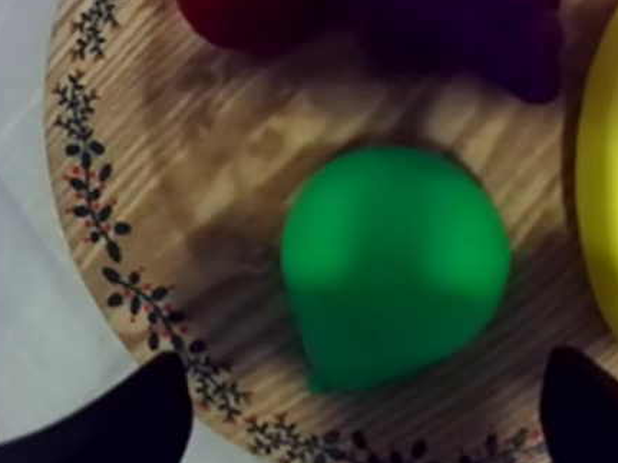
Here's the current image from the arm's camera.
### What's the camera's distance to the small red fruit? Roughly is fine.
approx. 15 cm

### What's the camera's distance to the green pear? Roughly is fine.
approx. 14 cm

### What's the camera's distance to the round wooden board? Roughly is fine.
approx. 19 cm

